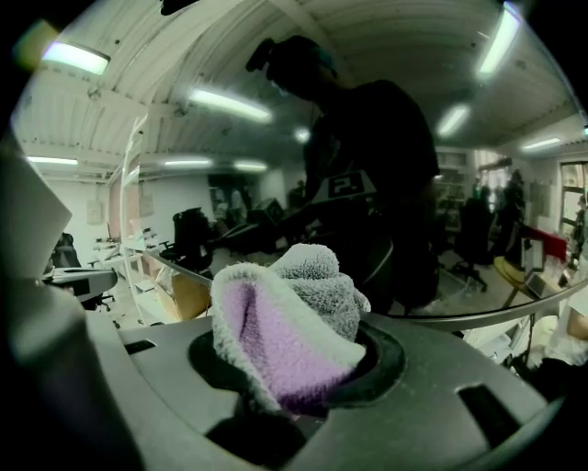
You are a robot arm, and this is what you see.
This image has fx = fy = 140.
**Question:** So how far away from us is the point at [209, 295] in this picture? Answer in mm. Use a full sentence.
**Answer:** The distance from the camera to the point at [209, 295] comes out to 704 millimeters.

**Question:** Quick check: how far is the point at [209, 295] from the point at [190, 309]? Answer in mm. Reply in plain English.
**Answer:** Straight-line distance, the point at [209, 295] to the point at [190, 309]: 136 millimeters.

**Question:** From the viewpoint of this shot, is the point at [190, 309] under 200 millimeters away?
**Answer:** No

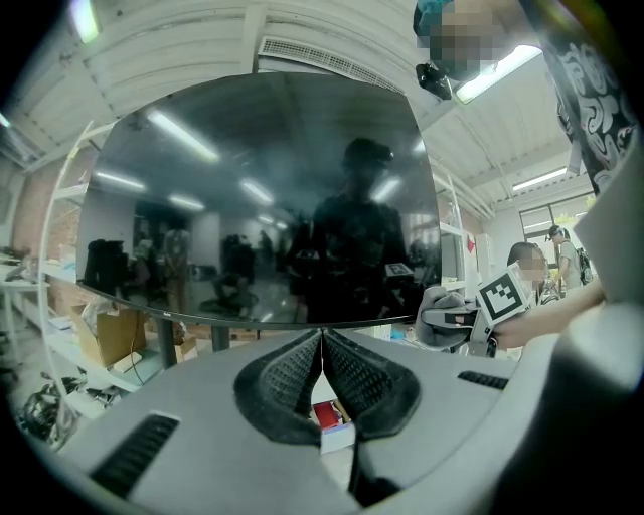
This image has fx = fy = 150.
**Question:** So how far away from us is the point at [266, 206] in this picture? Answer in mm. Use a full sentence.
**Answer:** The distance from the camera to the point at [266, 206] comes out to 273 millimeters.

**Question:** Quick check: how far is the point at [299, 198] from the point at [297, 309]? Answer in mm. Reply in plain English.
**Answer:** Straight-line distance, the point at [299, 198] to the point at [297, 309]: 210 millimeters.

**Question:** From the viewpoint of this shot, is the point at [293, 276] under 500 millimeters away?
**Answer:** Yes

